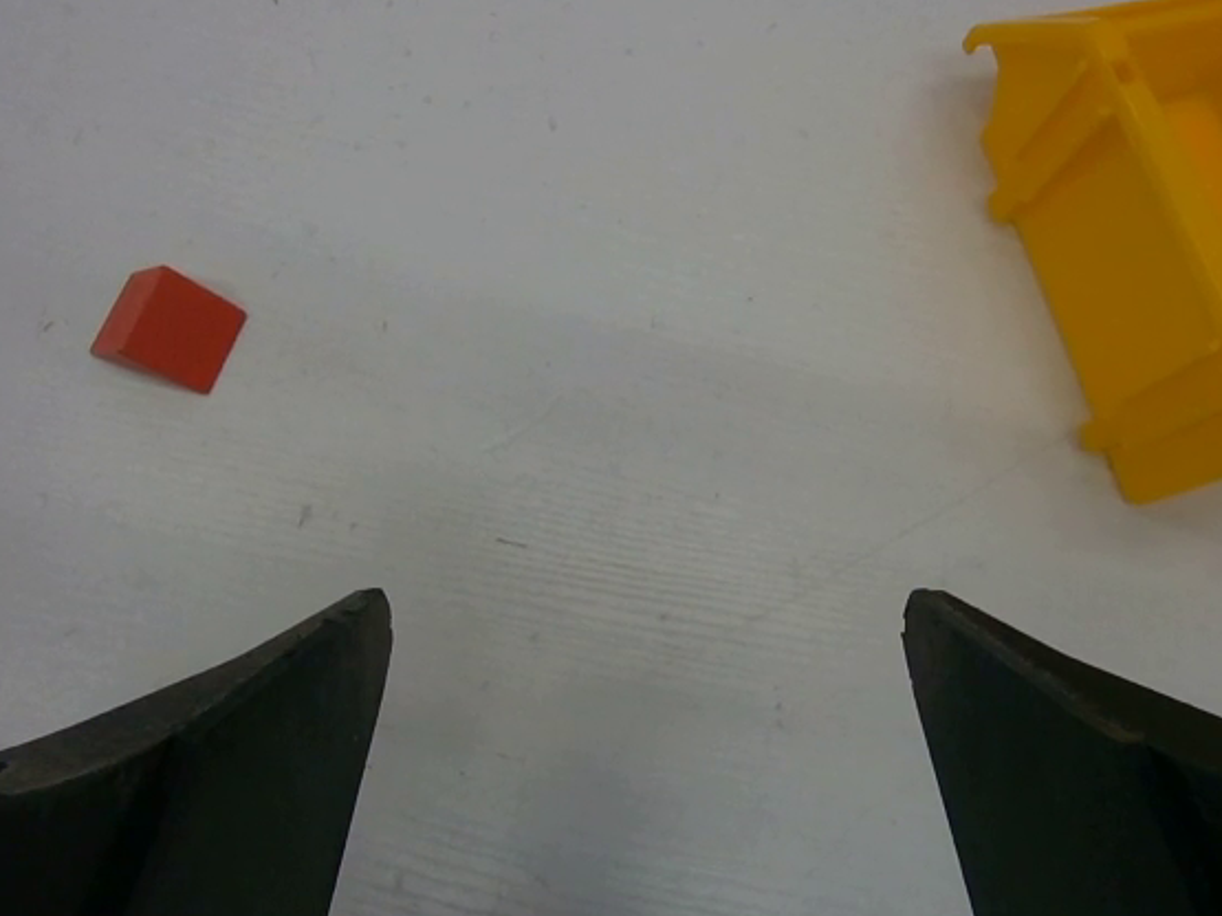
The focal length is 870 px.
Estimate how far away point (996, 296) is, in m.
0.296
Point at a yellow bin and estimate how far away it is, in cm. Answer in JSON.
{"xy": [1185, 232], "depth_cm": 22.1}
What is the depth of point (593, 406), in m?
0.272
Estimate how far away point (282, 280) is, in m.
0.271
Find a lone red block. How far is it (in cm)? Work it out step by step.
Pixel: (170, 329)
Edge pixels: (148, 375), (195, 280)
Span in the image = sqrt((195 - 148)^2 + (375 - 280)^2) = 106 px
Real span: about 3.1 cm
Depth = focal length * real span / span in the image = 870 * 3.1 / 106 = 25.4 cm
